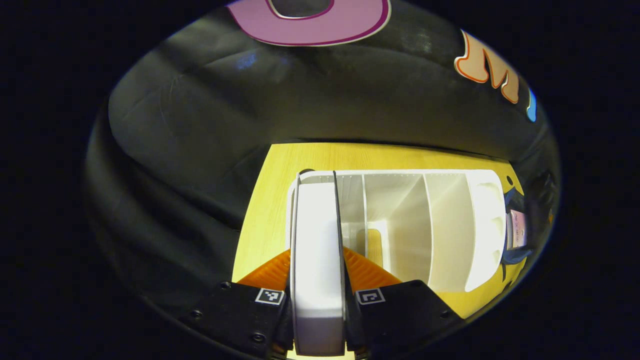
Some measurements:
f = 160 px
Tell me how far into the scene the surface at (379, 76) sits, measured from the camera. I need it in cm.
20.5cm
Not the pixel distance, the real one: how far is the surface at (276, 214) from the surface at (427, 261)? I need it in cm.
30.8cm
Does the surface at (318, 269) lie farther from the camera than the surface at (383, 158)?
no
